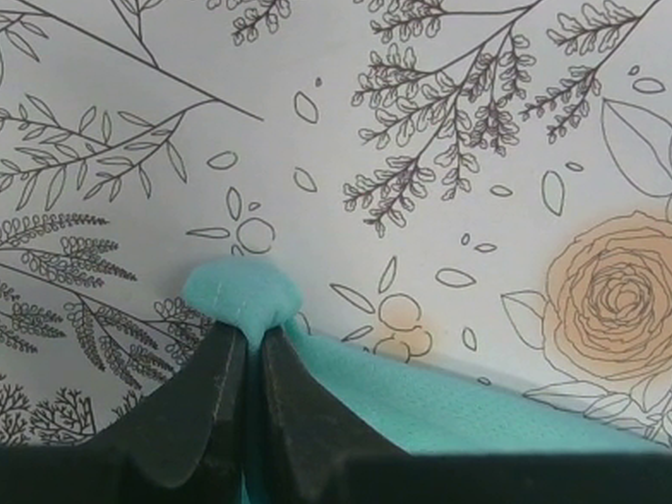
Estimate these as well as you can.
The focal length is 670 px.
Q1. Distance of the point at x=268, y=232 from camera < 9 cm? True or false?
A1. false

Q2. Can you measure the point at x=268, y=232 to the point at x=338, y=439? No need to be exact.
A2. 7 cm

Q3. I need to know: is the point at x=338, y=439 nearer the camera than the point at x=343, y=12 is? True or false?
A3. true

